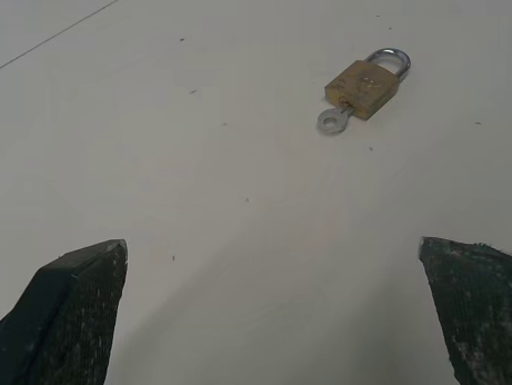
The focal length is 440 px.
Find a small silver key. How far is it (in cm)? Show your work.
Pixel: (332, 120)
Edge pixels: (318, 121), (348, 121)
Size in pixels = 348 - 318 = 30 px
Physical size ≈ 1.3 cm
Depth = focal length × physical size / size in pixels = 440 × 1.3 / 30 = 19.1 cm
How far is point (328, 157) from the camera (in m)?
0.186
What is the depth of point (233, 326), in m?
0.146
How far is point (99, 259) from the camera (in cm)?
8.6
